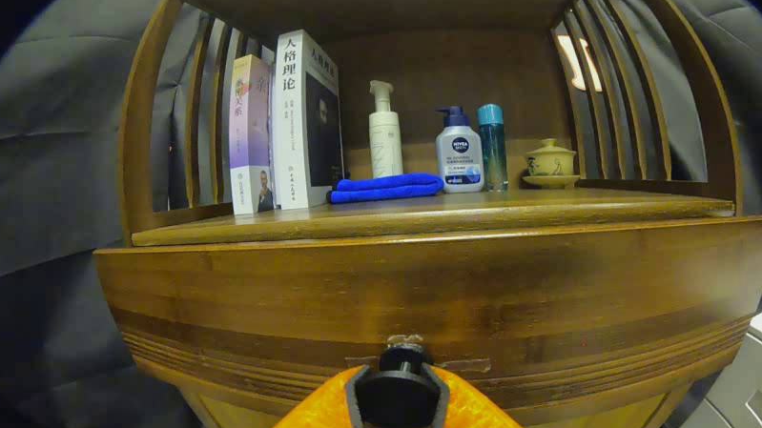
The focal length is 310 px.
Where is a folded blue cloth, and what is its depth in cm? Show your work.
Position in the image: (385, 184)
Edge pixels: (330, 192), (443, 183)
Size in the image = sqrt((443 - 330)**2 + (192 - 183)**2) = 113 px
Real size ~ 13.6 cm
Distance from the camera = focal length * real size / size in the image = 310 * 13.6 / 113 = 37.3 cm
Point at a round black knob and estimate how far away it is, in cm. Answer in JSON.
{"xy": [397, 397], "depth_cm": 12.1}
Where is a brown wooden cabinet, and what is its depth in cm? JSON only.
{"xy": [435, 290], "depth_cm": 16.1}
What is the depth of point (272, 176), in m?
0.37
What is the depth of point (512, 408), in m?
0.16
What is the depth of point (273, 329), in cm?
17.6
